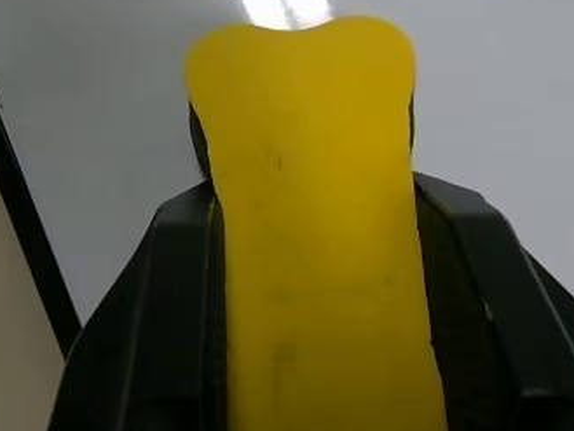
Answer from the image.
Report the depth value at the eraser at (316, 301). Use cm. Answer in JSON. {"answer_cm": 8}
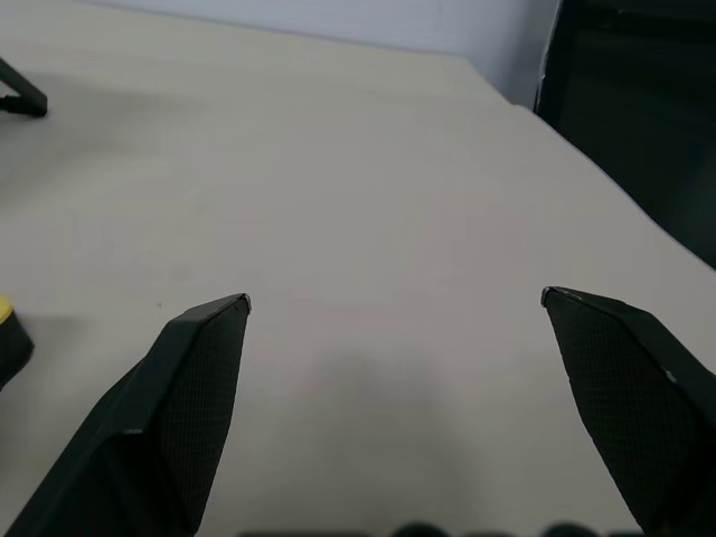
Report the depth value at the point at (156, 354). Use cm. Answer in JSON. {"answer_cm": 7}
